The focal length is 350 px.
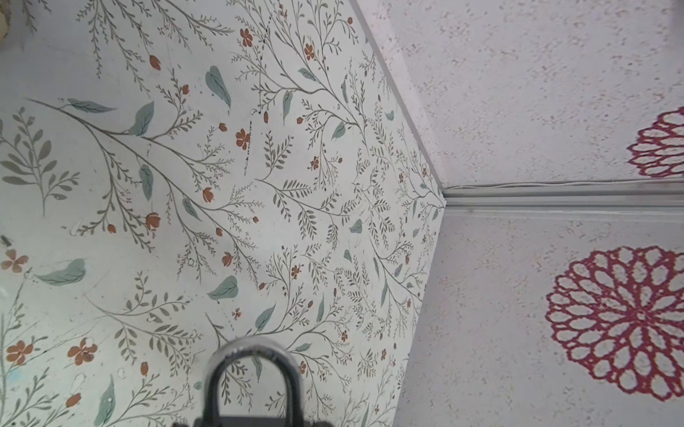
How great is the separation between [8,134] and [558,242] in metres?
0.772

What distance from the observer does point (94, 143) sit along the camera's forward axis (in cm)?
19.6

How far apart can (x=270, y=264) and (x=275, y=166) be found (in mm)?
91

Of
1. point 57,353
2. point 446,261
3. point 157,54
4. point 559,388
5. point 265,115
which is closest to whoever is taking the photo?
point 57,353

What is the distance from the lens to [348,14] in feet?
1.454

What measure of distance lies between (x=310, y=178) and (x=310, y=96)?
0.081 metres

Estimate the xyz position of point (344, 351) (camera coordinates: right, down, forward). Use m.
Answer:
(0.000, 0.171, 0.462)

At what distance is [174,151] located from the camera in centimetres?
24.5

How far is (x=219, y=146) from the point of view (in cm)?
28.1

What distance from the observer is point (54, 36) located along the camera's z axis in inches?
6.98

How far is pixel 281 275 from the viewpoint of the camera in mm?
351

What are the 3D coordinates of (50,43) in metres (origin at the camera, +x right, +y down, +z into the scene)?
(-0.167, -0.094, 0.175)

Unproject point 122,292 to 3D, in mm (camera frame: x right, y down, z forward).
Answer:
(-150, 51, 209)

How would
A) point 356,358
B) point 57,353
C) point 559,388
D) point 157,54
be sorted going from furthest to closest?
point 559,388
point 356,358
point 157,54
point 57,353

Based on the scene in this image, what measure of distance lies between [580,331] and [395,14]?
0.520 metres

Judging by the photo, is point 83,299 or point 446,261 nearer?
point 83,299

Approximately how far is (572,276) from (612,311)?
0.067m

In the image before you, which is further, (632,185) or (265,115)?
(632,185)

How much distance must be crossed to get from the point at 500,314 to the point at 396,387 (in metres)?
0.223

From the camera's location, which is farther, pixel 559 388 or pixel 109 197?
pixel 559 388

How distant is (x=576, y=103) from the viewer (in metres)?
0.580

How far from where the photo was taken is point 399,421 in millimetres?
652

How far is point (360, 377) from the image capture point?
498 millimetres
